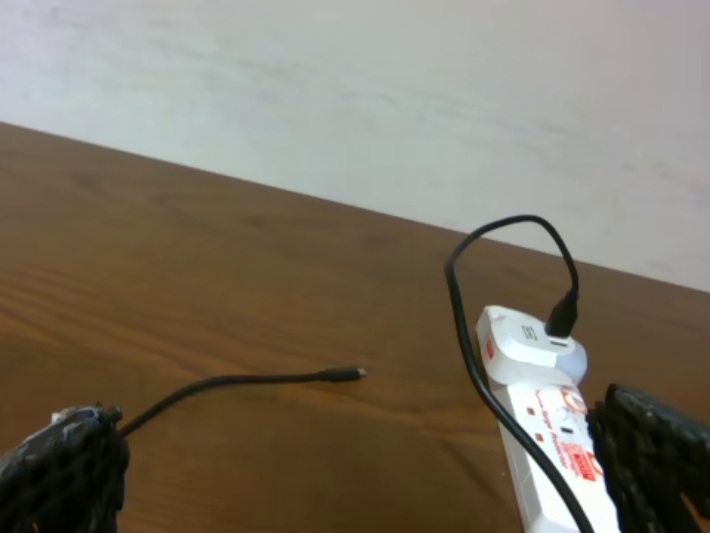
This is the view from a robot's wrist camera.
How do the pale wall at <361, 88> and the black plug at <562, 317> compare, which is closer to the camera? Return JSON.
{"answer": "black plug"}
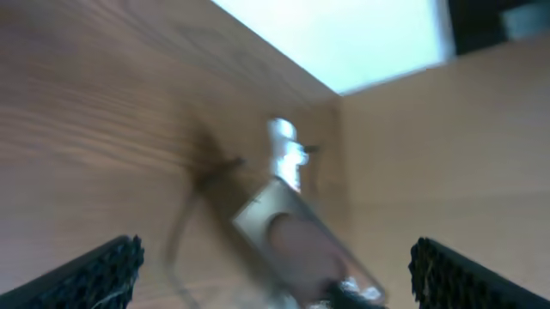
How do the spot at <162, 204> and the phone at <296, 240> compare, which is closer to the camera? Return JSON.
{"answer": "phone at <296, 240>"}
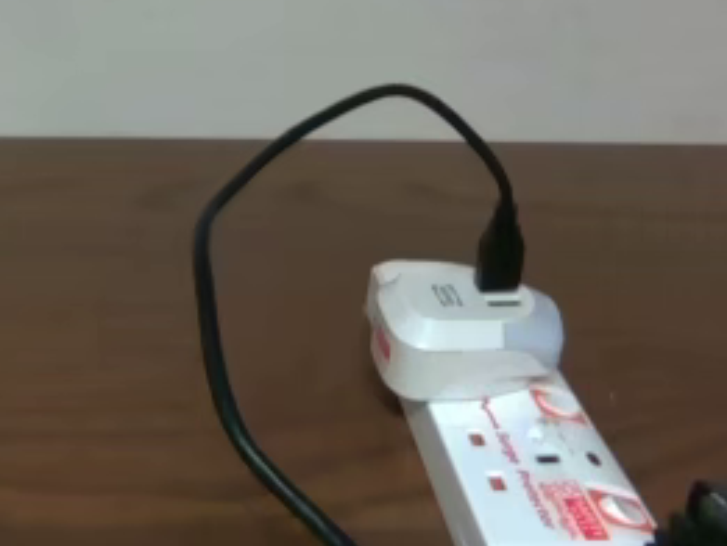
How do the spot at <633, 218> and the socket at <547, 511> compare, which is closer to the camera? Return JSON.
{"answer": "socket at <547, 511>"}
